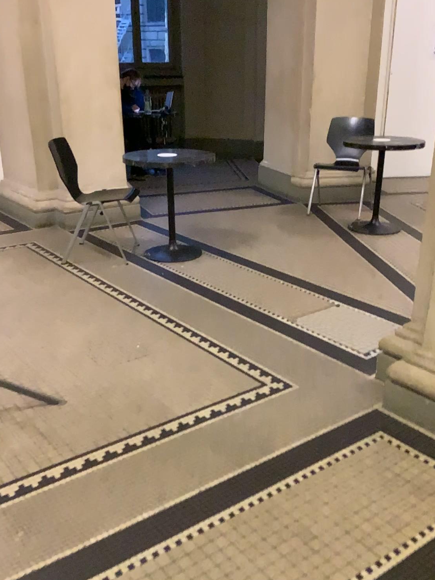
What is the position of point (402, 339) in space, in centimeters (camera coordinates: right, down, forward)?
(77, 21, 257)

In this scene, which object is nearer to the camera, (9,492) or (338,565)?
(338,565)

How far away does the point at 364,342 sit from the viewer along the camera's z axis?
3.11 meters

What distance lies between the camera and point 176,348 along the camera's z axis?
311 cm

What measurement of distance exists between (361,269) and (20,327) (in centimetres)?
222

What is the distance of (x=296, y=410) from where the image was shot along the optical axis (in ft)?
8.38

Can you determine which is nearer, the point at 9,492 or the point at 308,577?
the point at 308,577

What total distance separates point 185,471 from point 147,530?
324 millimetres

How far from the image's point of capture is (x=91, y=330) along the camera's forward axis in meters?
3.33

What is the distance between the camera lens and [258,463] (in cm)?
222

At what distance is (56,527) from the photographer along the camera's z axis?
191cm

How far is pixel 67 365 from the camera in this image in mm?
2942

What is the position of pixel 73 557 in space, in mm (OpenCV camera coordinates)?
(-416, 772, 1783)

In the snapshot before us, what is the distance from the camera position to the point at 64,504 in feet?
6.59

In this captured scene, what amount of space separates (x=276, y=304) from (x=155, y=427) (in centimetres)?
140

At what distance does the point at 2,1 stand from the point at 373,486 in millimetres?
4339

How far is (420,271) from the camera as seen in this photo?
8.37 feet

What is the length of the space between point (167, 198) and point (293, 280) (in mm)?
1166

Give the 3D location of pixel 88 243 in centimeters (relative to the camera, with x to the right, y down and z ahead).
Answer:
(-100, -36, 485)

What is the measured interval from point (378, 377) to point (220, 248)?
226 cm
